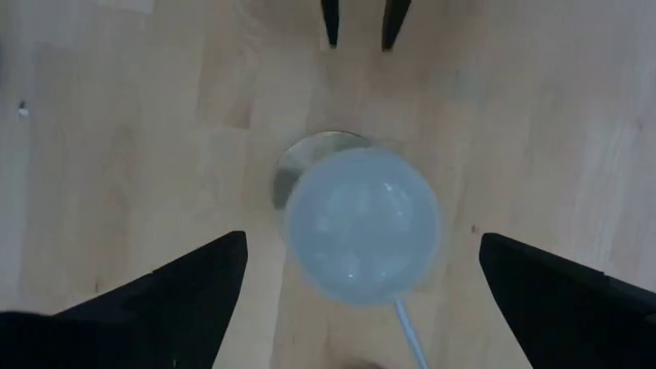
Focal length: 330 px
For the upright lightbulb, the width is 2.2 inches.
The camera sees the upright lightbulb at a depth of 4.8 inches.
